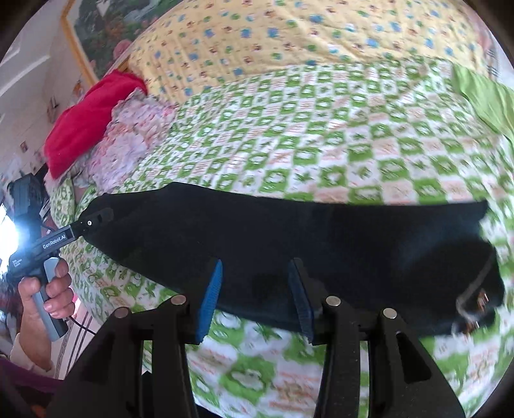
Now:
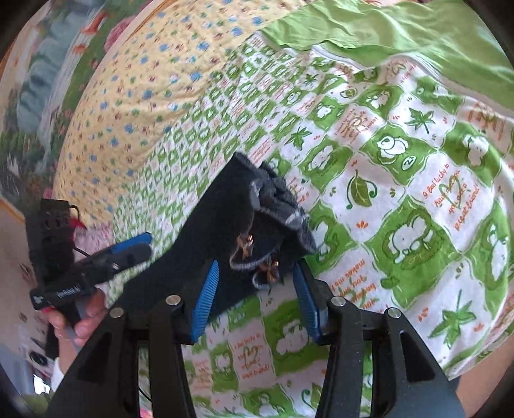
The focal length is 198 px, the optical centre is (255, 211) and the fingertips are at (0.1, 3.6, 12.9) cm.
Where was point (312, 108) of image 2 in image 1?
[497, 195]
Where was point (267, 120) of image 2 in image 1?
[457, 160]
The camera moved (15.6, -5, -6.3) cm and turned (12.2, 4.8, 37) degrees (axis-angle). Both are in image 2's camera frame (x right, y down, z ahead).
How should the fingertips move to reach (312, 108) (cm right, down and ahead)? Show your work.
In image 1: (497, 195)
Lens distortion: too large to triangulate
Depth by eye ≈ 19.3 cm
Right of the camera ≈ 6.3 cm
Down from the camera ≈ -11.6 cm
From the fingertips = (right, down, depth) − fingertips = (6.3, -11.6, 19.3) − (0.1, 3.6, 12.9) = (6.2, -15.2, 6.4) cm
Between the fingers? no
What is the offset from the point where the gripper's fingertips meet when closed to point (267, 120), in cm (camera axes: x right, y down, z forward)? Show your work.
In image 1: (457, 160)
Lens distortion: too large to triangulate
Depth by eye ≈ 26.1 cm
Right of the camera ≈ 1.7 cm
Down from the camera ≈ -13.0 cm
From the fingertips = (right, down, depth) − fingertips = (1.7, -13.0, 26.1) − (0.1, 3.6, 12.9) = (1.6, -16.6, 13.2) cm
Between the fingers? no
